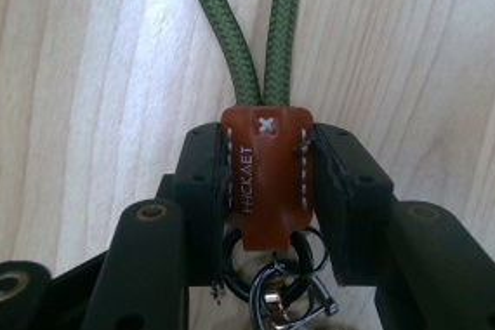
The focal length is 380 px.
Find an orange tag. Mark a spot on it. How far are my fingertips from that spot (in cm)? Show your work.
Where the fingertips would meet: at (259, 145), depth: about 10.8 cm
Orange tag: at (266, 131), depth: about 9.0 cm
Forward = object depth - fingertip depth = 9.0 - 10.8 = -1.8 cm
Right of the fingertips: about 0.1 cm
Down from the fingertips: about -0.3 cm
Straight-line distance = sqrt(forward^2 + right^2 + down^2) = sqrt((-1.8)^2 + 0.1^2 + (-0.3)^2) = 1.8 cm
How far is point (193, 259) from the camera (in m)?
0.082
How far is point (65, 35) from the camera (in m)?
0.106
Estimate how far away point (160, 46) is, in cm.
10.8
